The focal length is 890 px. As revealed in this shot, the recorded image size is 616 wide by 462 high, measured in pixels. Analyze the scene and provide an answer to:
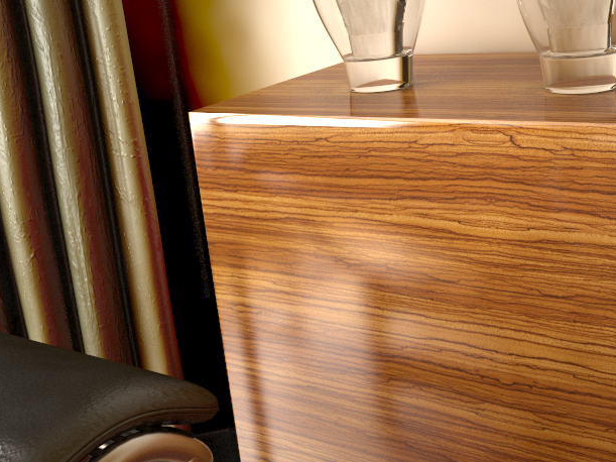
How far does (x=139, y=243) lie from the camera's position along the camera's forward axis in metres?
1.57

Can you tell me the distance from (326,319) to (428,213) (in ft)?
0.71

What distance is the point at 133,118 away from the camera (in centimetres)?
151

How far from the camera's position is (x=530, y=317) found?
0.93m

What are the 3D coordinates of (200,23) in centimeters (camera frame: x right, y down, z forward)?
(-20, -39, 166)

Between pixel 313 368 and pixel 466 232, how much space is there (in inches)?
12.1

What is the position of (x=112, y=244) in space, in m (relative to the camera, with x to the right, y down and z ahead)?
(-0.35, 0.02, 1.64)

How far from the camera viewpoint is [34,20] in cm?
145

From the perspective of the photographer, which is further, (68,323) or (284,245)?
(68,323)

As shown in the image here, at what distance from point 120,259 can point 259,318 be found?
0.56m

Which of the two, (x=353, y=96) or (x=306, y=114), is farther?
(x=353, y=96)

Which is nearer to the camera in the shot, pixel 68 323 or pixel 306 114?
pixel 306 114

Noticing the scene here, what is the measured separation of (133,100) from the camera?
4.96 ft

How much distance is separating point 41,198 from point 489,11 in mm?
816

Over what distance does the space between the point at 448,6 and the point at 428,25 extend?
0.15 feet

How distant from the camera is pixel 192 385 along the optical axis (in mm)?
742

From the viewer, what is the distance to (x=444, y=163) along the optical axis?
0.93 m

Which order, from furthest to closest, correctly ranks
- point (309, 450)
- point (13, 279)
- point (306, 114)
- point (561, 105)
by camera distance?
point (13, 279), point (309, 450), point (306, 114), point (561, 105)

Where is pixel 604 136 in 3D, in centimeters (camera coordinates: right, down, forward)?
(28, -9, 82)

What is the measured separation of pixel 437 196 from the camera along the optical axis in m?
0.95

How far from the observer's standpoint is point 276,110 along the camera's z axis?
1.07 meters

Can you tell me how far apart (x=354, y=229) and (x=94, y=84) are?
73cm

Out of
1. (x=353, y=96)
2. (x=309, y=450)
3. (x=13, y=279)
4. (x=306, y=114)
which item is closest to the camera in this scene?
(x=306, y=114)
